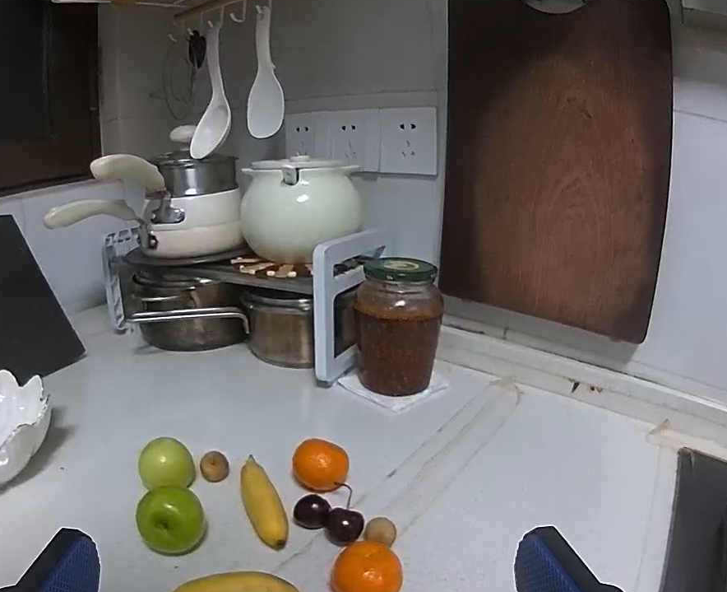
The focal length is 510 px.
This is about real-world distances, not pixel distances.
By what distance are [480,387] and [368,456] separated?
208 millimetres

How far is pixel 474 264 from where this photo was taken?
60.9 cm

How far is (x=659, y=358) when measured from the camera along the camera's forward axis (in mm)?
526

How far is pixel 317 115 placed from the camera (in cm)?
71.7

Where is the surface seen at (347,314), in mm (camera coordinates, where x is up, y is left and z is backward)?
(-22, 19, -595)

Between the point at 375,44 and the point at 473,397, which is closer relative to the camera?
the point at 473,397

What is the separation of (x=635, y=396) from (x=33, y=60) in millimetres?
1002

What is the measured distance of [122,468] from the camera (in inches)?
16.19

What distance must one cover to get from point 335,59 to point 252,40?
0.122 m

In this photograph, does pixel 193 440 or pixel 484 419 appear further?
pixel 484 419

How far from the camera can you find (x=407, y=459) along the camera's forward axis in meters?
0.453

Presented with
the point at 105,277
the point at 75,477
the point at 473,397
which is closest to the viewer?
the point at 75,477

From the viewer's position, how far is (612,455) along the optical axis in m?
0.461

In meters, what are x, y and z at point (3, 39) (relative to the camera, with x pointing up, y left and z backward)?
(0.449, 0.550, -0.591)

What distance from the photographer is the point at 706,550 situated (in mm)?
315

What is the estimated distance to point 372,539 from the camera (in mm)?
331

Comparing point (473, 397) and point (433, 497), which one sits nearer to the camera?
point (433, 497)

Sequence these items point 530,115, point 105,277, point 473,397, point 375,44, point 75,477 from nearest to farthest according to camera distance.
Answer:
1. point 75,477
2. point 530,115
3. point 473,397
4. point 375,44
5. point 105,277

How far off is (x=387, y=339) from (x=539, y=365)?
0.207 meters

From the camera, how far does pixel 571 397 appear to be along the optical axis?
58.2cm

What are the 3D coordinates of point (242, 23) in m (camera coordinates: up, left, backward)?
(0.403, 0.160, -0.647)

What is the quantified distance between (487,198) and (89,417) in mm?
523

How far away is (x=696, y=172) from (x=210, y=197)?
0.609 meters
